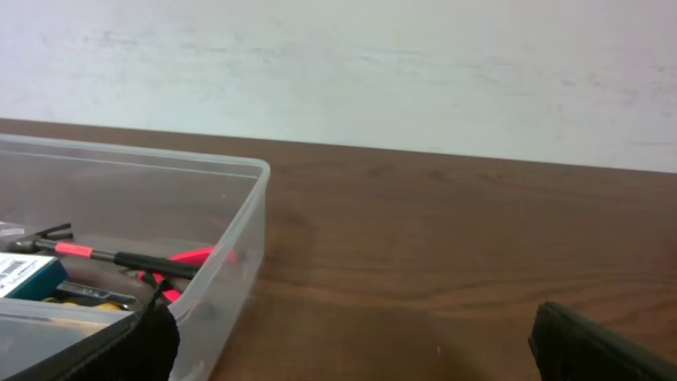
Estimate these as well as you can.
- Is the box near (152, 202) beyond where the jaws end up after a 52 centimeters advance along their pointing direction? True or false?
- False.
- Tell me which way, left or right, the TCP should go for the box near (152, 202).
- Left.
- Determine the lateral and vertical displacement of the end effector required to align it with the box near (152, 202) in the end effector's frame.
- Left 19.3 centimeters, down 8.2 centimeters.
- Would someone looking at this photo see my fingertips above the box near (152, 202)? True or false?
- False.
